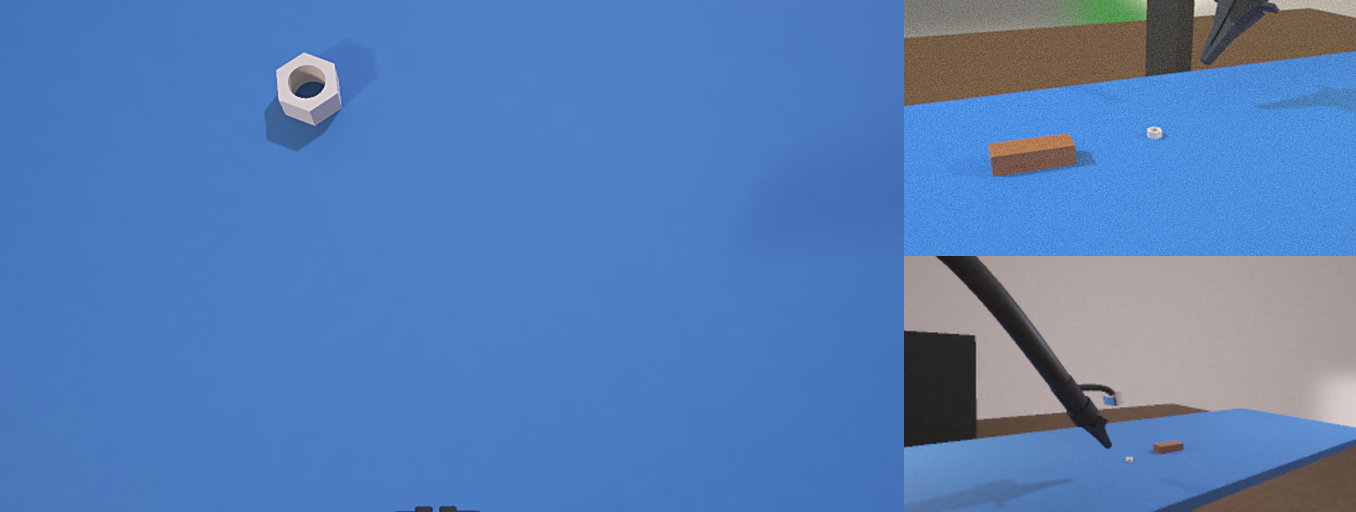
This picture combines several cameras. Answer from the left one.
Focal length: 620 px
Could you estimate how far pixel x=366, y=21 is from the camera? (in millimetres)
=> 188mm, roughly.
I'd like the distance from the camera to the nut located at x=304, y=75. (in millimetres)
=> The camera is 178mm from the nut located at x=304, y=75.
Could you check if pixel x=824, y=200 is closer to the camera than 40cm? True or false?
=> true
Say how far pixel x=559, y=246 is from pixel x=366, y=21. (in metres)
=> It comes to 0.09m.
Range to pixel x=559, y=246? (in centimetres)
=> Estimated at 17cm.
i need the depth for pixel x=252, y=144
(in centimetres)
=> 18cm or so.
